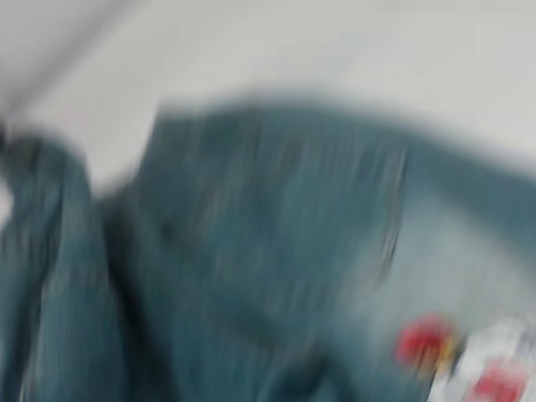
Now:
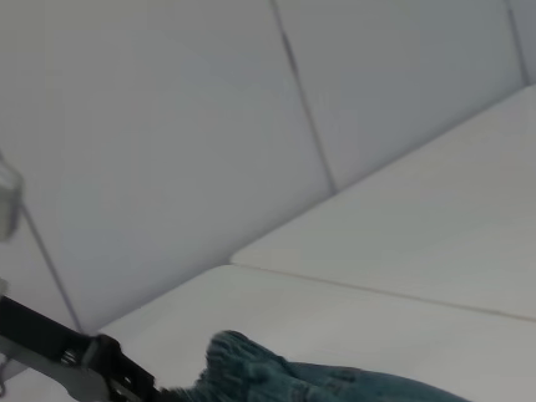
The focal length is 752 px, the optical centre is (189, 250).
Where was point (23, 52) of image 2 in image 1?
out of view
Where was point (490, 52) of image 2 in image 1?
out of view
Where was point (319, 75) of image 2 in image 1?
out of view
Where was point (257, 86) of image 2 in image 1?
out of view
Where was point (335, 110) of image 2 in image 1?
out of view
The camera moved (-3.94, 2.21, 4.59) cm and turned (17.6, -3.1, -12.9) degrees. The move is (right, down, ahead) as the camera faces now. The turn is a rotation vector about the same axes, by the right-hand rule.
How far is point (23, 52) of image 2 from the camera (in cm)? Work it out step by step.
Same point in image 1: out of view, so can't triangulate
Depth: about 81.8 cm
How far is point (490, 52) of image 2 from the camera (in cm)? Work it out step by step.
Same point in image 1: out of view, so can't triangulate
Depth: about 111.1 cm
